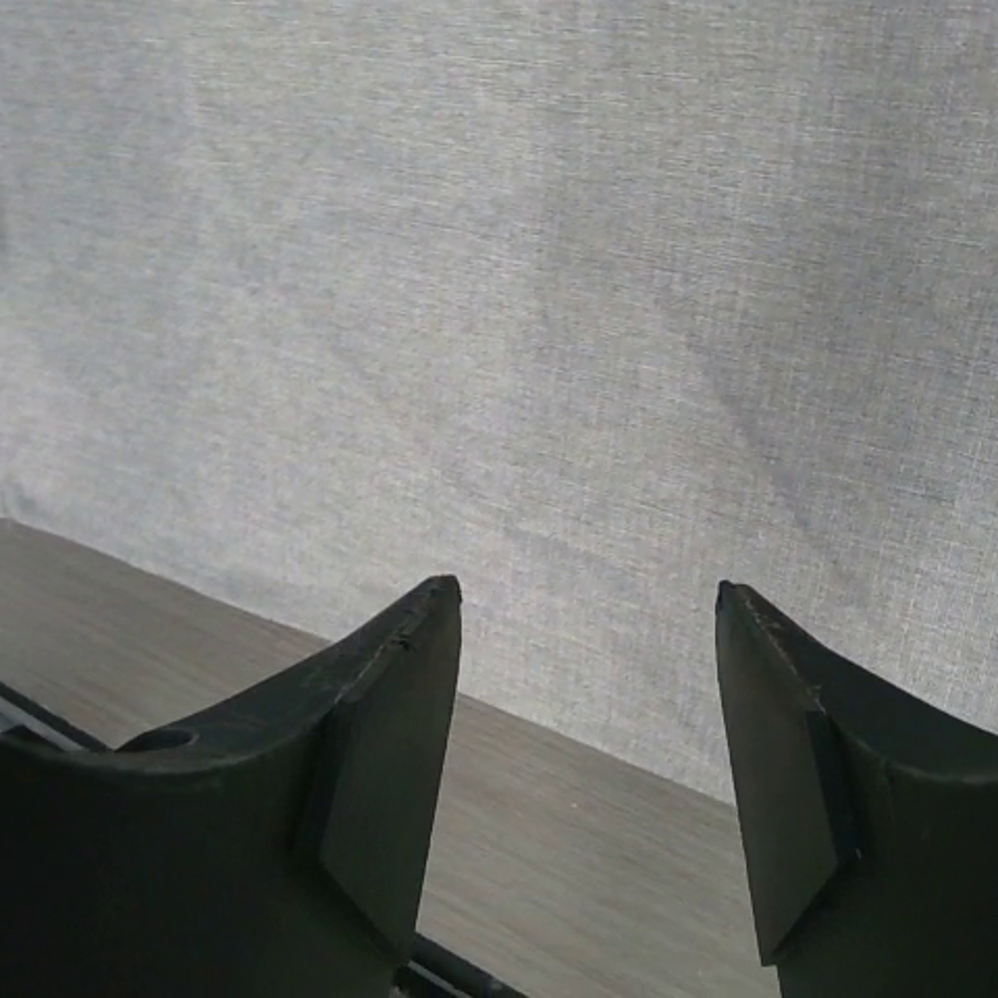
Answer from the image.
Is the gripper's aim off the cloth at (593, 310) by no more than 1 cm? Return a boolean.

false

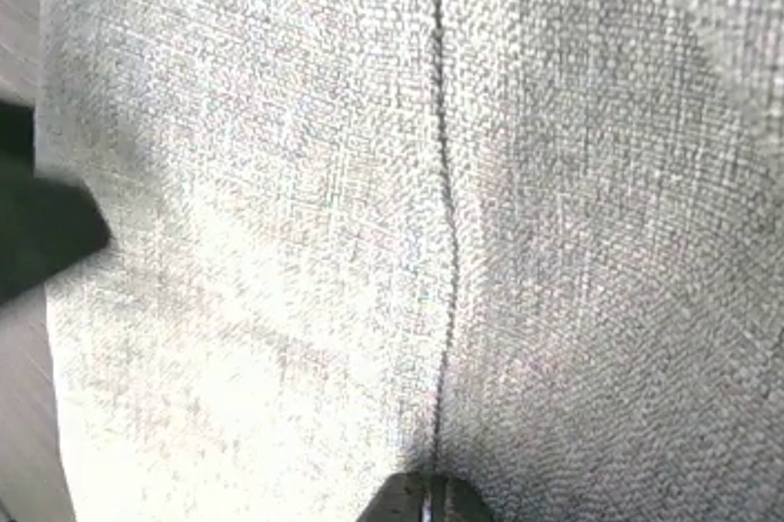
Is the gripper's aim off the cloth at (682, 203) by no more than 3 cm? Return a boolean.

false

